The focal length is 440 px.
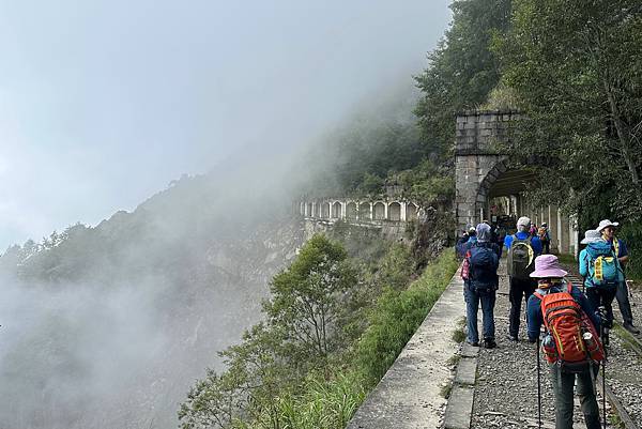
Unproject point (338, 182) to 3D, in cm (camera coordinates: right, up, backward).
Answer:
(161, 292, -4031)

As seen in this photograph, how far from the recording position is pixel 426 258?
18.7m

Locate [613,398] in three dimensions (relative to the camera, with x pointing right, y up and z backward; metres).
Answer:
(2.52, -1.59, -3.82)

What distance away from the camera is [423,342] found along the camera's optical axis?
567cm

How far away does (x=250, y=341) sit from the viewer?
15.6 meters

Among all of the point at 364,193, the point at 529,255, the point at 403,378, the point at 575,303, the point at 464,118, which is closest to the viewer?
the point at 575,303

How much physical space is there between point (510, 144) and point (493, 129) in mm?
807

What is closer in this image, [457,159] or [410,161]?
[457,159]

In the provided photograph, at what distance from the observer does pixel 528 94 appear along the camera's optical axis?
457 inches

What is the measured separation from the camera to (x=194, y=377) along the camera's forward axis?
129 ft

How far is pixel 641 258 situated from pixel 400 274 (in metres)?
10.3

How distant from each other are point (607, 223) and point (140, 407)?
4406 cm

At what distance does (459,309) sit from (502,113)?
355 inches

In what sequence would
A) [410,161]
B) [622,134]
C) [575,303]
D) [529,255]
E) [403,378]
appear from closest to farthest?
1. [575,303]
2. [403,378]
3. [529,255]
4. [622,134]
5. [410,161]

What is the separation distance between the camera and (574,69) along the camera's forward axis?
9.94 m

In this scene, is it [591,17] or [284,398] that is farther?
[591,17]

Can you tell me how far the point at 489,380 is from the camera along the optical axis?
4348 millimetres

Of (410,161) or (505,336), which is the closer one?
(505,336)

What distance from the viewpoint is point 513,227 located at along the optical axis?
85.8 ft

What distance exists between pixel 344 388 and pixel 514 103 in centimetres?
1231

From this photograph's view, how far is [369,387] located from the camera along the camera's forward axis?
19.4 feet

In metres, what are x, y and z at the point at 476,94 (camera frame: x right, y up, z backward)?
(8.14, 6.27, -23.19)

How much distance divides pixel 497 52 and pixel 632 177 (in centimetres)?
643
